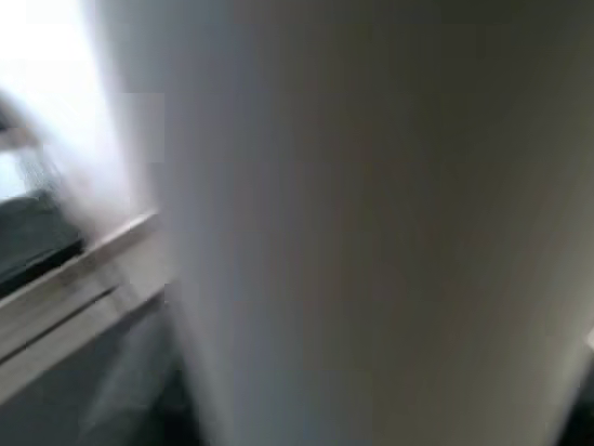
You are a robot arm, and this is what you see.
Query: Give me the depth of the point at (325,361).
A. 59 mm
B. 179 mm
C. 34 mm
D. 103 mm
Result: A
Query: Depth to the point at (238,366), please.
A. 29 mm
B. 63 mm
Result: B
Query: the camera and the point at (417,223) less than 20 mm apart?
A. No
B. Yes
Result: A
Query: How far does the point at (280,364) lie from the point of view of this shot?
A. 61 mm
B. 129 mm
C. 272 mm
D. 29 mm
Result: A
Query: How far is the point at (395,62) from where the picture was taken?
A. 89 mm
B. 44 mm
Result: B
Query: How much distance lies between the point at (417,223) and the point at (280,364), point to point?
A. 79 mm
B. 47 mm
C. 28 mm
Result: C
